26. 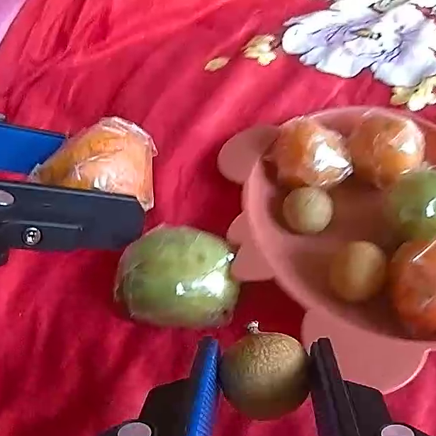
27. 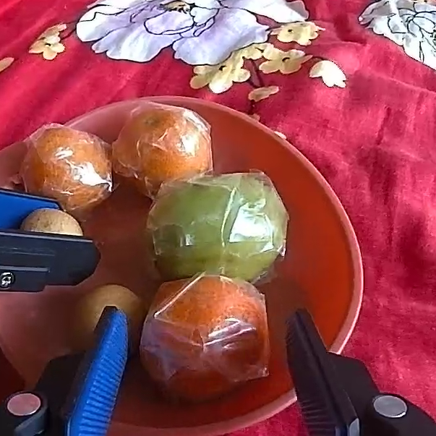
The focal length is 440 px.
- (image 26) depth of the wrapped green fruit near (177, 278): 7 inches.
